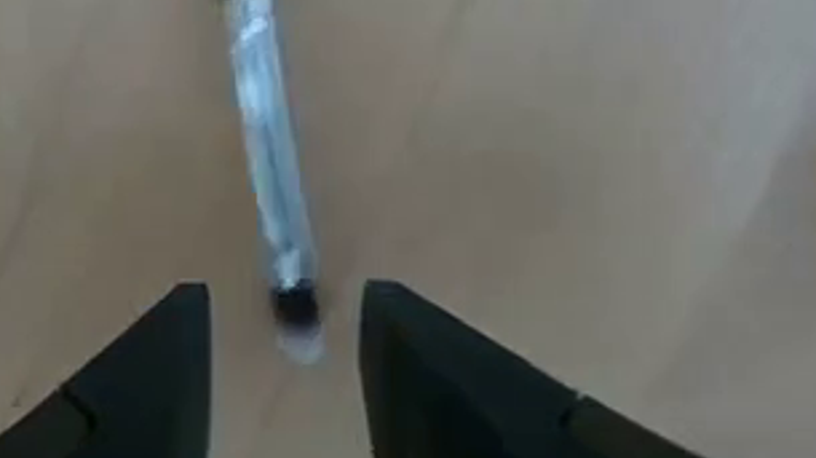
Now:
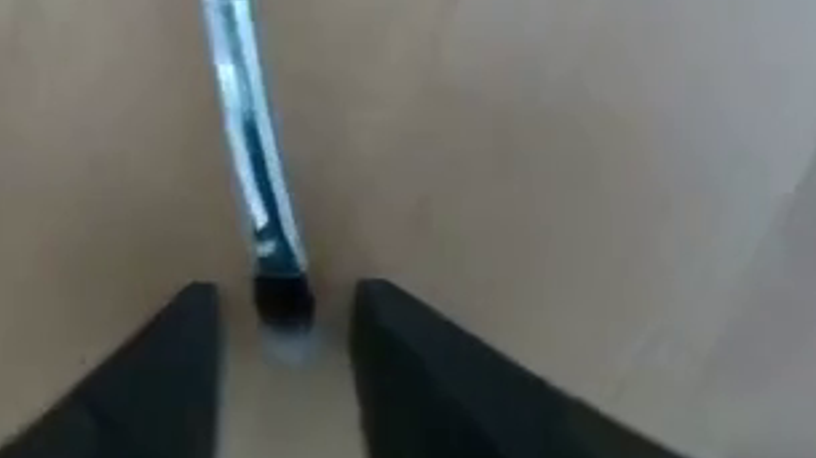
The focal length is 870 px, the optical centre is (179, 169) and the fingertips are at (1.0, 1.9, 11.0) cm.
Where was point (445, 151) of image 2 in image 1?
[441, 179]
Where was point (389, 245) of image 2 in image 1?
[390, 259]
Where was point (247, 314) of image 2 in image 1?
[261, 317]
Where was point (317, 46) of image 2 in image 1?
[334, 85]
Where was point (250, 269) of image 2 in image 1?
[266, 280]
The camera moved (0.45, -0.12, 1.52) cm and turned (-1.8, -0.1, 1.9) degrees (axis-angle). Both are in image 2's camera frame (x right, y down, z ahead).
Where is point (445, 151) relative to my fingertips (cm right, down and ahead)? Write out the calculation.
Same point in image 1: (441, 179)
Lens distortion: small
With the camera's turn undone = (441, 179) rotated by (1.8, 0.1, -1.9) degrees = (442, 143)
Parallax in y = 143 - 151 = -8 px, too small to triangulate
Estimated depth: about 10.2 cm
Right of the camera = (x - centre x) * depth / focal length = (445 - 179) * 10.2 / 870 = 3.1 cm
Down from the camera = (y - centre y) * depth / focal length = (151 - 169) * 10.2 / 870 = -0.2 cm
Offset = (right, down, depth) - fingertips = (3.1, -0.2, 10.2) - (1.0, 1.9, 11.0) = (2.1, -2.1, -0.8) cm
Would closing now pinch that exact spot? no
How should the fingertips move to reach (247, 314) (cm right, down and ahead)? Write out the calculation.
Same point in image 1: (261, 317)
Lens distortion: small
With the camera's turn undone = (261, 317) rotated by (1.8, 0.1, -1.9) degrees = (267, 286)
Parallax in y = 286 - 314 = -28 px
Pixels from centre = 286 - 169 = 117 px
Depth = (focal length * move down - pixels from centre * move ahead) / parallax = (870 * (-0.12) - 117 * 1.52) / (-28) = (-104.4 - 177.84) / (-28) = -282.24 / (-28) = 10.1 cm
Right of the camera = (x - centre x) * depth / focal length = (247 - 179) * 10.1 / 870 = 0.8 cm
Down from the camera = (y - centre y) * depth / focal length = (314 - 169) * 10.1 / 870 = 1.7 cm
Offset = (right, down, depth) - fingertips = (0.8, 1.7, 10.1) - (1.0, 1.9, 11.0) = (-0.2, -0.2, -0.9) cm
Would closing now pinch that exact spot? yes
